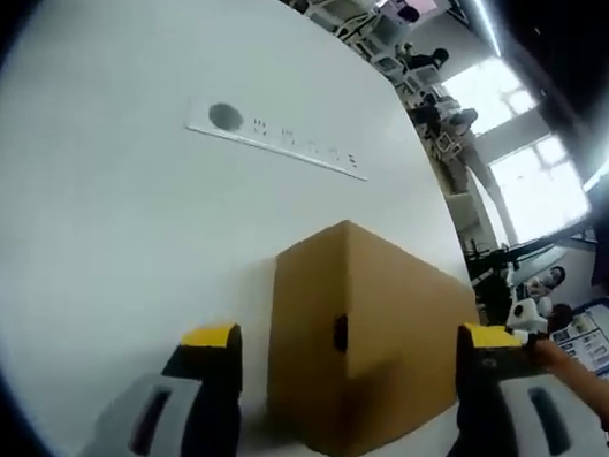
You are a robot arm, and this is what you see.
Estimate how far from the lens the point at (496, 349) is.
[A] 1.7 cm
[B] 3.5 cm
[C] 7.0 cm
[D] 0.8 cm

[C] 7.0 cm

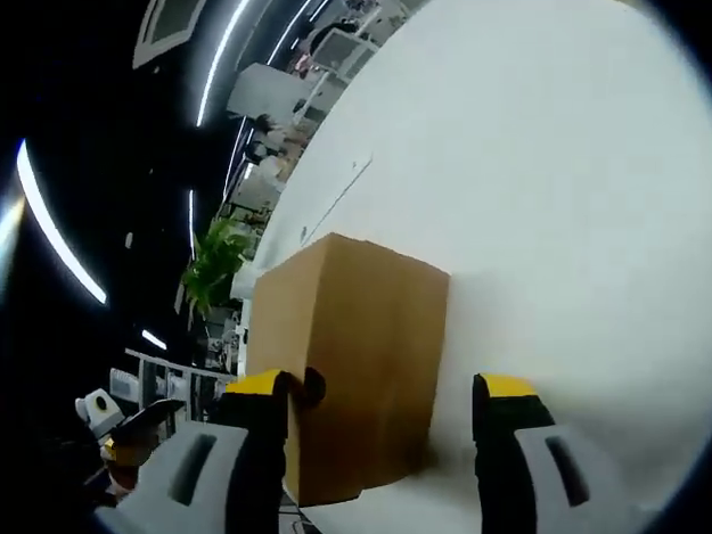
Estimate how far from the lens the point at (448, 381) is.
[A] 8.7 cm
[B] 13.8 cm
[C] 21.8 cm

[B] 13.8 cm

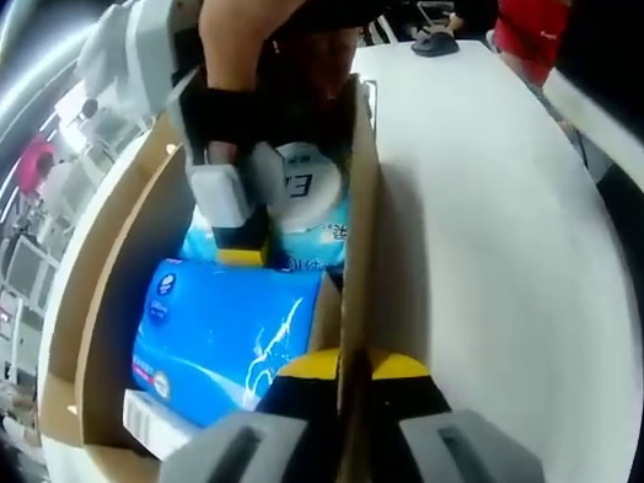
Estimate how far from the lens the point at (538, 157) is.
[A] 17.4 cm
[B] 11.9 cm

[A] 17.4 cm

